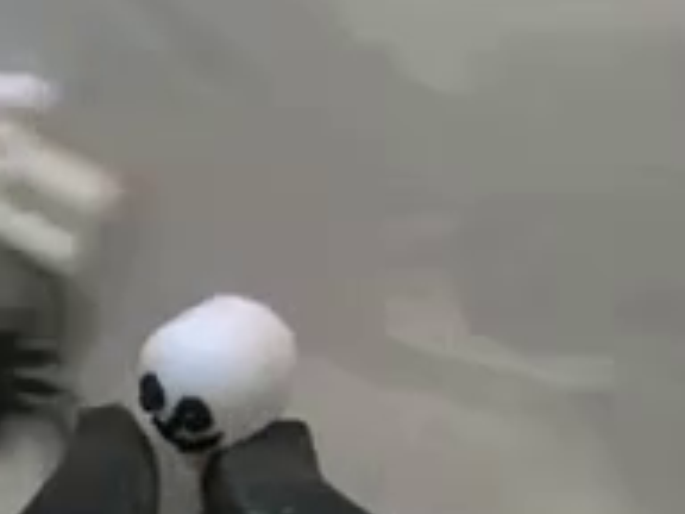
Q: From this vantage point, how far off is the surface at [240, 265]?
A: Approximately 5.1 in
Q: From the viewpoint of this shot, is the surface at [643, 369] under 8 in away? Reply YES or NO.
A: YES
Q: Range to the surface at [33, 212]?
A: Approximately 4.9 in
Q: How far away does the surface at [618, 148] sit from the point where this was shot?
A: Approximately 5.2 in
Q: Compute the norm of the vector from the surface at [240, 265] to the surface at [83, 301].
A: Approximately 0.7 in
Q: What's the camera's distance to the surface at [83, 301]?
A: Approximately 5.0 in
Q: At what distance from the camera does the surface at [454, 223] appear?
A: Approximately 5.2 in
Q: Depth to the surface at [322, 155], please.
A: Approximately 5.0 in
